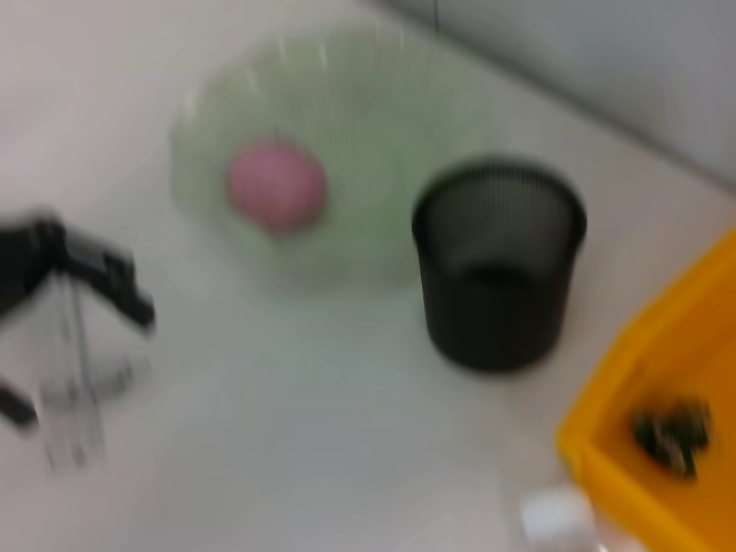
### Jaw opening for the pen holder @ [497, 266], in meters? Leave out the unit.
0.076

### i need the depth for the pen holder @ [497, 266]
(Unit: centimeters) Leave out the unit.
41.8

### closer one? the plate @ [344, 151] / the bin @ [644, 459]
bin

